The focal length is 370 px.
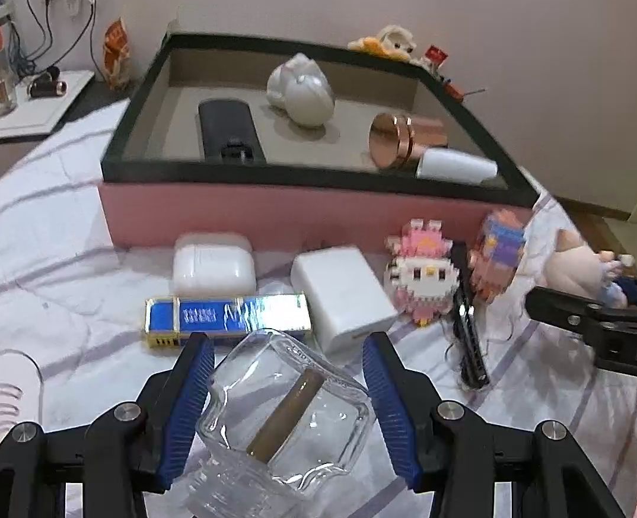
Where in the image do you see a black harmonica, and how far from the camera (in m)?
(469,331), 0.192 m

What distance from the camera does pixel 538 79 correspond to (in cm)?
123.1

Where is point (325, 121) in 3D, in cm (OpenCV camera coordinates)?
(0.8, -12.0, 30.4)

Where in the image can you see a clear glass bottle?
[288, 426]

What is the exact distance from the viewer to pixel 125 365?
147 millimetres

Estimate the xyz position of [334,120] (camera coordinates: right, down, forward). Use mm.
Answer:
(17, -132, 334)

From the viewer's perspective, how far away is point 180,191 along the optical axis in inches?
6.79

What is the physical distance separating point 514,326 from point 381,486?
142 millimetres

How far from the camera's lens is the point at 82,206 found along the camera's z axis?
7.84 inches

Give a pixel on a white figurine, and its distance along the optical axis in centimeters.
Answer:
(300, 91), 28.3 centimeters

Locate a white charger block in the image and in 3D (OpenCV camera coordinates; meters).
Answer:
[344,299], at (0.013, 0.020, 0.182)

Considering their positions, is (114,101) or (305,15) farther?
(305,15)

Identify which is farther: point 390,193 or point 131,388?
point 390,193

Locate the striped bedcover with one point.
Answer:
(15,272)

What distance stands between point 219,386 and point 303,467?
37mm

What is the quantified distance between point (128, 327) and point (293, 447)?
0.107 metres

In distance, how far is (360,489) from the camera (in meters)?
0.136

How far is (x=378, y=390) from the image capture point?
0.100 m

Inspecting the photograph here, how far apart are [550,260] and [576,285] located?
0.074ft

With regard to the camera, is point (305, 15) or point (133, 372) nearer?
point (133, 372)

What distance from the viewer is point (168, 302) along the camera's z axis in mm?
162

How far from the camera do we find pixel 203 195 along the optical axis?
6.98 inches

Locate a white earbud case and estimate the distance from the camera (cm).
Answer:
(214,263), 17.9 cm
